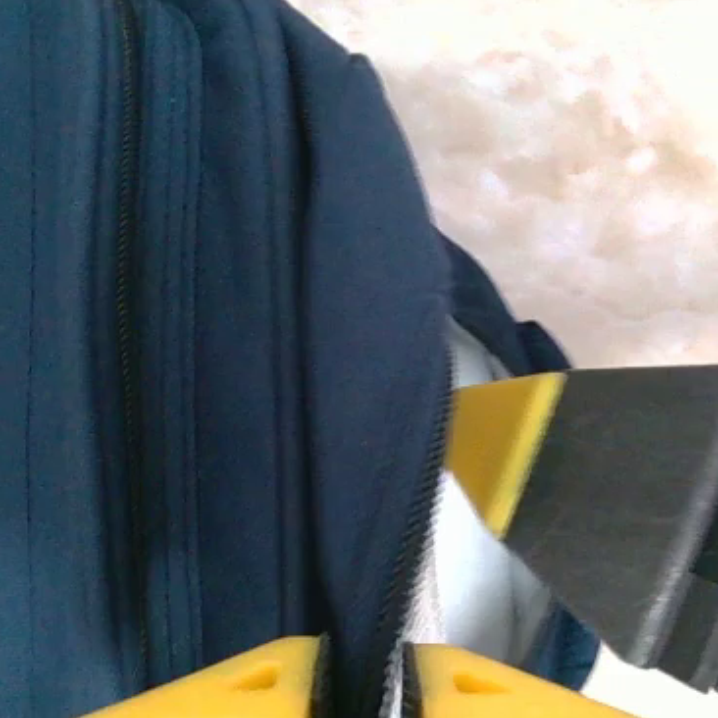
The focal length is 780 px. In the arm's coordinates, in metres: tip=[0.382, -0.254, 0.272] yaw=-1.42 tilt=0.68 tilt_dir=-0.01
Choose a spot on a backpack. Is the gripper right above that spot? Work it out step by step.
Backpack: pixel (206, 265)
Spot straight below the gripper: (293, 597)
Offset right in the image ≈ -0.024 m
Offset up in the image ≈ 0.065 m
Image right, in the arm's axes = (cos(yaw), sin(yaw)) = (cos(-1.42), sin(-1.42)) = (0.150, -0.989)
Image up, in the arm's axes = (-sin(yaw), cos(yaw)) = (0.989, 0.150)
Move = offset right * image right + offset up * image up = -0.024 * (0.150, -0.989) + 0.065 * (0.989, 0.150) = (0.061, 0.033) m
Goal = tip + move = (0.382, -0.254) + (0.061, 0.033) = (0.443, -0.221) m
Length of the move = sqrt(0.061^2 + 0.033^2) = 0.069 m
Lined up (within 0.02 m)? 0.069 >= 0.02, so no
